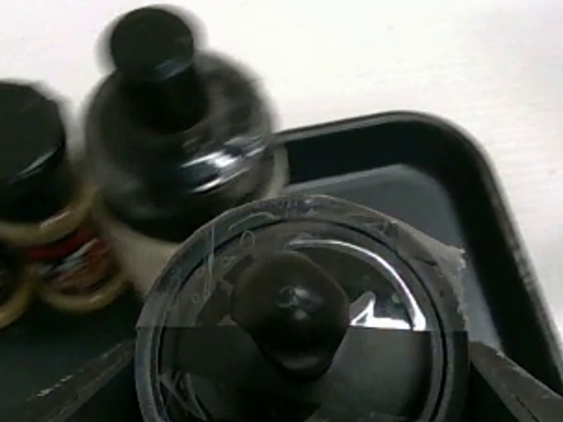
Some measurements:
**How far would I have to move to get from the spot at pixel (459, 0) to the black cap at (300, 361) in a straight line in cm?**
Roughly 32.4 cm

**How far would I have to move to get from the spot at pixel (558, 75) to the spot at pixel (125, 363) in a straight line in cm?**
Roughly 30.2 cm

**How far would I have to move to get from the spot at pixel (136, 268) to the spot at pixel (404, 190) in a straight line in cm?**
Roughly 13.7 cm

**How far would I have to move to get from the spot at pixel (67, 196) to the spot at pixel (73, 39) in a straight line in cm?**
Roughly 16.4 cm

